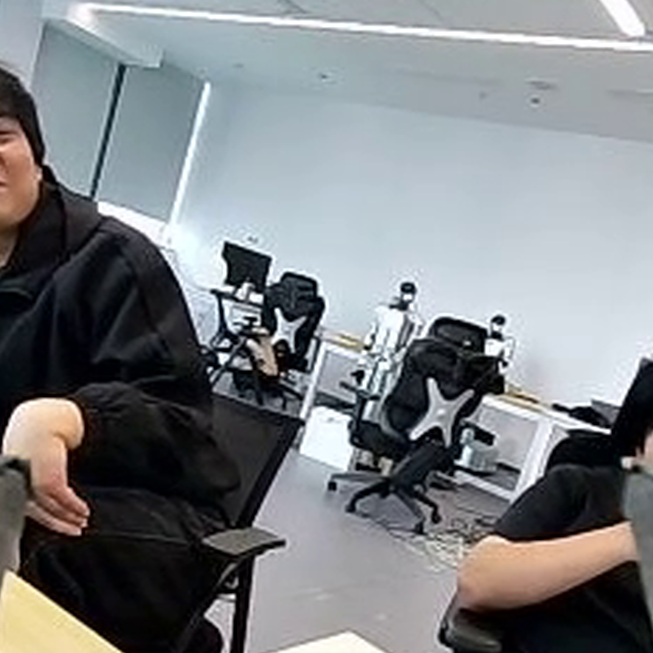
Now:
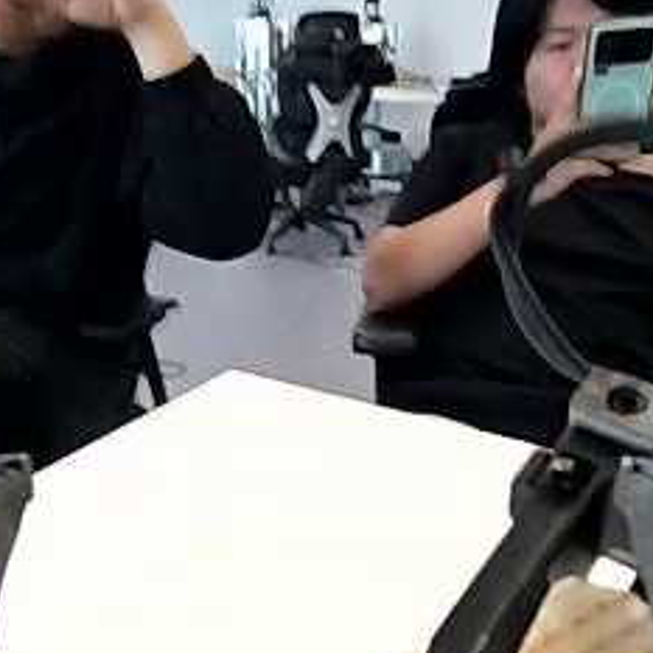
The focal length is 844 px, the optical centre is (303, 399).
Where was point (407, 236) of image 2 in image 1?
[512, 551]
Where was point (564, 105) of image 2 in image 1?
out of view
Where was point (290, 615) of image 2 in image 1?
out of view
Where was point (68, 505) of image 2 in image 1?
out of view
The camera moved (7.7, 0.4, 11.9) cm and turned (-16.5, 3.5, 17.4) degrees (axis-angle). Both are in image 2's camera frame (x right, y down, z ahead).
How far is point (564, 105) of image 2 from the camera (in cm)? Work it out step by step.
Match in image 1: out of view, so can't triangulate
Depth ≈ 99.4 cm
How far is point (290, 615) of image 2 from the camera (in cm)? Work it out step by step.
Match in image 1: out of view, so can't triangulate
Depth ≈ 40.0 cm
